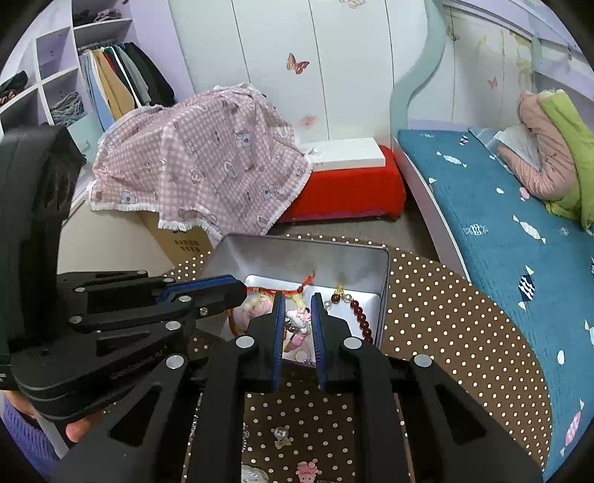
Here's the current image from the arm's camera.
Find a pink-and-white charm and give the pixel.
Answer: (298,320)
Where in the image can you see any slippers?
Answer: I don't see the slippers anywhere in the frame.
